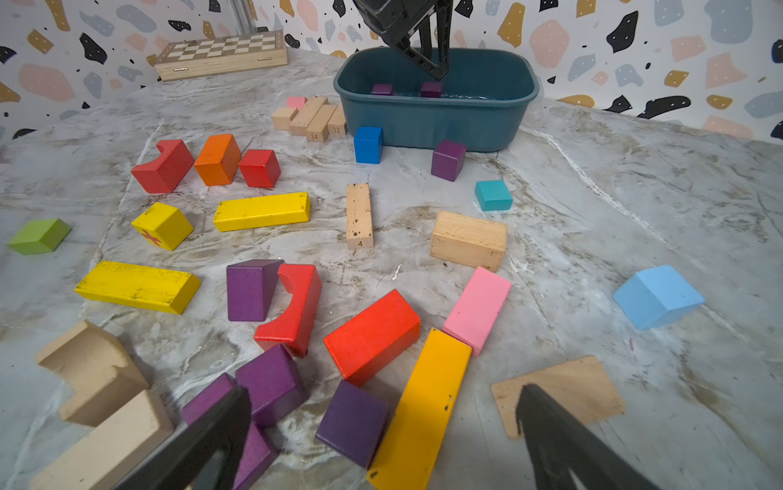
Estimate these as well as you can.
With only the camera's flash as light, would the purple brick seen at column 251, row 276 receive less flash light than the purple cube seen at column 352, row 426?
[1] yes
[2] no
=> 1
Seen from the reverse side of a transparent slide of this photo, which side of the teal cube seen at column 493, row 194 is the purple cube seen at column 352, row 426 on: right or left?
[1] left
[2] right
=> 2
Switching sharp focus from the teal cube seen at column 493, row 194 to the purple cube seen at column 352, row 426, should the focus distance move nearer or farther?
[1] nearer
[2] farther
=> 1
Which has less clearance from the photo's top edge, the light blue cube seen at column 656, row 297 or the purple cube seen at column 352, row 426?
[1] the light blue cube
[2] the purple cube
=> 1
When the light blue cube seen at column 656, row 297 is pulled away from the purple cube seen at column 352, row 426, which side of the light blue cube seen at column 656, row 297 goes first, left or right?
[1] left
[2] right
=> 2
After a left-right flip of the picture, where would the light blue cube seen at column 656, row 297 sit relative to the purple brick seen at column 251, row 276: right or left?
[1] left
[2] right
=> 1
